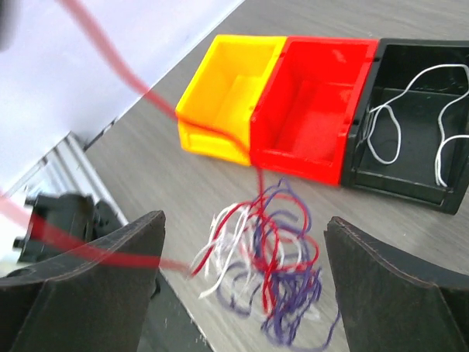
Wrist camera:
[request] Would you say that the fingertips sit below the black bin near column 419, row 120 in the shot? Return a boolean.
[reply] true
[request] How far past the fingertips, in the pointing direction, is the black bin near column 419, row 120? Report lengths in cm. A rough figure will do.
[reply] 23 cm
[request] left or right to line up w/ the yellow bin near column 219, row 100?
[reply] left
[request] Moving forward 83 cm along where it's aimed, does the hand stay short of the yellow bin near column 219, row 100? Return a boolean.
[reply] false
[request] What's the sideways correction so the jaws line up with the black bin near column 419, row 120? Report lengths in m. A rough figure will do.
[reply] right 0.22 m
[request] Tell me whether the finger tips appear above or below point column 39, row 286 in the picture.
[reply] above
